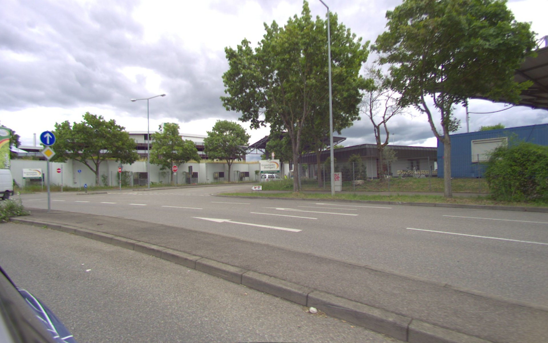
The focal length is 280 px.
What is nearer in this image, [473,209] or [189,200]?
[473,209]

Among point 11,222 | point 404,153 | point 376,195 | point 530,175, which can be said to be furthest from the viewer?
point 404,153

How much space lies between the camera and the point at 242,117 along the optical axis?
74.1 feet

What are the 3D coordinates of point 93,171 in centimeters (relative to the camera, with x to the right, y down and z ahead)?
(-2682, 21, 4336)

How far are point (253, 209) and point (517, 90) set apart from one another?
1323 cm

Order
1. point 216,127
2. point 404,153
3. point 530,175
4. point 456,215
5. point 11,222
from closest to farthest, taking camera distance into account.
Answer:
point 456,215 < point 11,222 < point 530,175 < point 404,153 < point 216,127

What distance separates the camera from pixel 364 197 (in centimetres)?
1692

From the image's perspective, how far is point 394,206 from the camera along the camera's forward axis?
13.3 metres

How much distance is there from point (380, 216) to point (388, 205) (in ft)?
15.0

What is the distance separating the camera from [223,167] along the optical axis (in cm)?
6371

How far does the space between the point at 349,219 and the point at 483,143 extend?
14.9m

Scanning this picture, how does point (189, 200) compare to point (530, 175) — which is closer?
point (530, 175)

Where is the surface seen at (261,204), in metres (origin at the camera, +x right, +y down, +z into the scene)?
(-0.45, 1.80, 15.39)

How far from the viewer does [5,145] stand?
3459 centimetres

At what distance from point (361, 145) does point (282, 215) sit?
20649 millimetres

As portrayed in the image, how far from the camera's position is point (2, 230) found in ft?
27.9

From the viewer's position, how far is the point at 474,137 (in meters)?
18.4

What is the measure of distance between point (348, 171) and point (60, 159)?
38908mm

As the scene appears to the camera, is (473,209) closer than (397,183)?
Yes

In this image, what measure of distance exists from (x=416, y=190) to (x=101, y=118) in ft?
135

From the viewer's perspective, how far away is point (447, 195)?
15.2 metres

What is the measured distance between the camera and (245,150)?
5889 cm

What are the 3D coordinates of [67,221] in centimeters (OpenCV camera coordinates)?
(-653, 160, 920)
